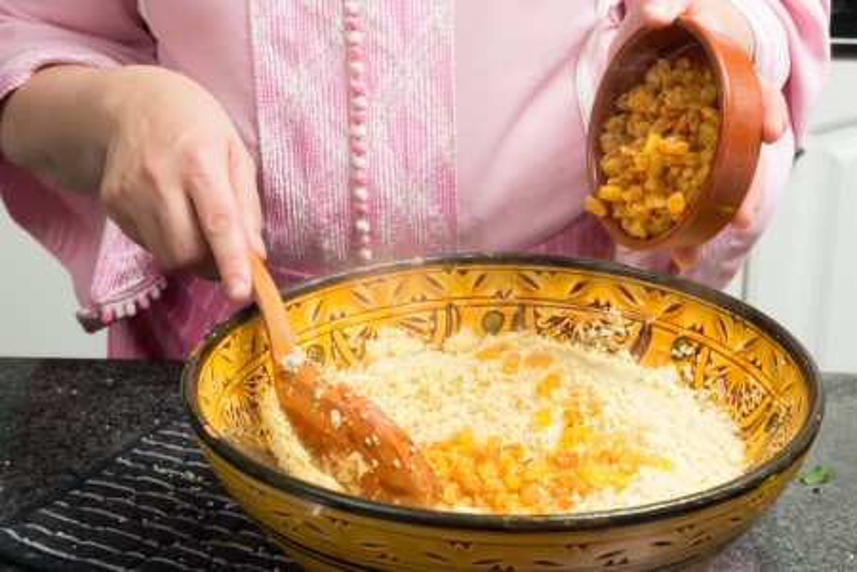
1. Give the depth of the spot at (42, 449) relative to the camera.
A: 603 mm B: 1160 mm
B
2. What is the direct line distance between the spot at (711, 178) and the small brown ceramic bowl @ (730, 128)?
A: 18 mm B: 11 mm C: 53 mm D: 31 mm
D
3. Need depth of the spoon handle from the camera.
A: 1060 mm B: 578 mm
A
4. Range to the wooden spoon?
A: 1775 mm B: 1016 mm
B
